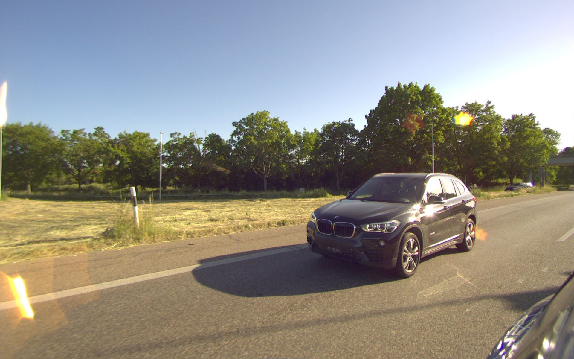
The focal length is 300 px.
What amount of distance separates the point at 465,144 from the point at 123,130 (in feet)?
184

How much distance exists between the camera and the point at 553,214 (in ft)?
40.2

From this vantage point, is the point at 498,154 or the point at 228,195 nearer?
the point at 228,195

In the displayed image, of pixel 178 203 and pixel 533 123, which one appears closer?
pixel 178 203

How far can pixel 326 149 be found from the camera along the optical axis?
49.2m

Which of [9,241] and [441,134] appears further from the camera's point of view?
[441,134]

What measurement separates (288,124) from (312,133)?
8224mm

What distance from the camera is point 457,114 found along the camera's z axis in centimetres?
5375

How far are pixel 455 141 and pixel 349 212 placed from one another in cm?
5642

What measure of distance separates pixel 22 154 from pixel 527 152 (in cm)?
9063

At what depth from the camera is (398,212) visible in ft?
15.0

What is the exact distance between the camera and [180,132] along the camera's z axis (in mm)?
47344

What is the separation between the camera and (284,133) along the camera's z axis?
5017cm

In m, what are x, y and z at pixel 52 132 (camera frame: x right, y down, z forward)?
(-47.83, -8.61, 61.63)

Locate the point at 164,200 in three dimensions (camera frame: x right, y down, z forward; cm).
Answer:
(-1357, 273, 3396)

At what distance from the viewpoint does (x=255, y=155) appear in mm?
52250

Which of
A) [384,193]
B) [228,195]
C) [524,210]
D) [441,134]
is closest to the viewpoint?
[384,193]

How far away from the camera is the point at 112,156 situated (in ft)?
167

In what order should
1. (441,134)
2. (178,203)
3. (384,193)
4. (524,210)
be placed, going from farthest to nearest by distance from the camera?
(441,134) → (178,203) → (524,210) → (384,193)

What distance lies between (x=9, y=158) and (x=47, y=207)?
133 ft

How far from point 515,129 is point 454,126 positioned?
15.1 metres

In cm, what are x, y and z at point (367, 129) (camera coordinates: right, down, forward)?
(1361, -731, 4790)

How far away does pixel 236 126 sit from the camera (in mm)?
46233
